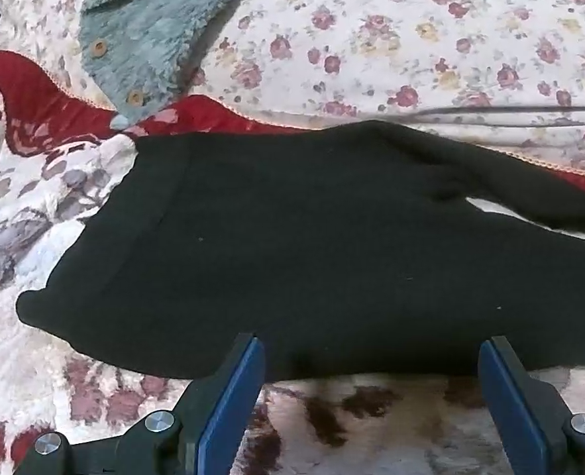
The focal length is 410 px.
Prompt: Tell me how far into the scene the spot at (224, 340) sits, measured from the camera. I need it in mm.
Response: 192 millimetres

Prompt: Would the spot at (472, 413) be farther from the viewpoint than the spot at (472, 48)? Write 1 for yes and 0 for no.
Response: 0

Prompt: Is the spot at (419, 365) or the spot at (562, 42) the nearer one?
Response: the spot at (419, 365)

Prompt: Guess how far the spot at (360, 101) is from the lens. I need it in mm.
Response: 432 millimetres

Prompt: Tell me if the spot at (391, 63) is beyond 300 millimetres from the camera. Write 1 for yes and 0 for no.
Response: 1

